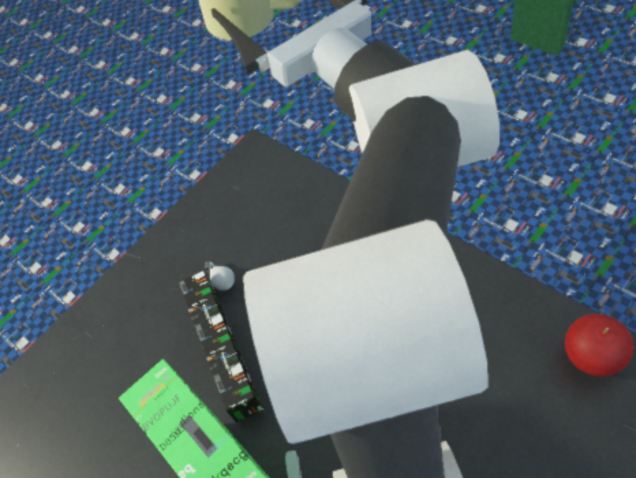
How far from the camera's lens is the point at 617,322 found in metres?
0.686

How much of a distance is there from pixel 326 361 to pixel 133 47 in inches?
96.68

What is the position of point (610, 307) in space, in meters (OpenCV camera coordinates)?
(0.721, 0.170, 1.601)

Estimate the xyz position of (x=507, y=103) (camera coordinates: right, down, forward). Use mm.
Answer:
(587, -422, 2015)

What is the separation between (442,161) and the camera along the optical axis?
1.352 feet

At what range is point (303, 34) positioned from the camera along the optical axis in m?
0.565

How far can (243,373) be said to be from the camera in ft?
2.384

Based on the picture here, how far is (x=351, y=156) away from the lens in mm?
1995

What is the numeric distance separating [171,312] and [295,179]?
0.263m

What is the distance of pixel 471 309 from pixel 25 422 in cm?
70.3

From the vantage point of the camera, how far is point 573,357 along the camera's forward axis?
2.271 ft

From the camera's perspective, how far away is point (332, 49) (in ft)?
1.775

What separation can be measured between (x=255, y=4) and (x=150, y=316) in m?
0.430

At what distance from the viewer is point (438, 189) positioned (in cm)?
38.5

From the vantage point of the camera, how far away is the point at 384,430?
1.061 feet

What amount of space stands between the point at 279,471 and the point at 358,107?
42.6cm

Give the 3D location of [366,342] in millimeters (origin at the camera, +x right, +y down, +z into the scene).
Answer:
(21, 44, 271)
